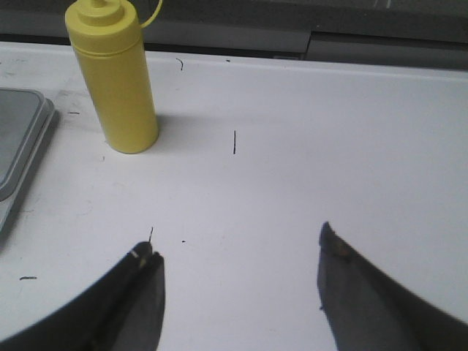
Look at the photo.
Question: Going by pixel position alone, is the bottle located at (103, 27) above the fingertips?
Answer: yes

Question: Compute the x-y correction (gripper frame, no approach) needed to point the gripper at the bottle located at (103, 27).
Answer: 4.4 inches to the left, 2.9 inches up

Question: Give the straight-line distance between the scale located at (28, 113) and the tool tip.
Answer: 15.1 inches

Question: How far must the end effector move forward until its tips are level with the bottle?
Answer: 8.8 inches

